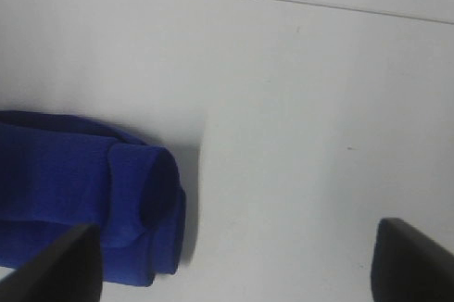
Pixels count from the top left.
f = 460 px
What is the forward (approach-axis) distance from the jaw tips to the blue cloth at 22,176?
134 mm
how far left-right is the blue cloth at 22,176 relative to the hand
left 114 mm
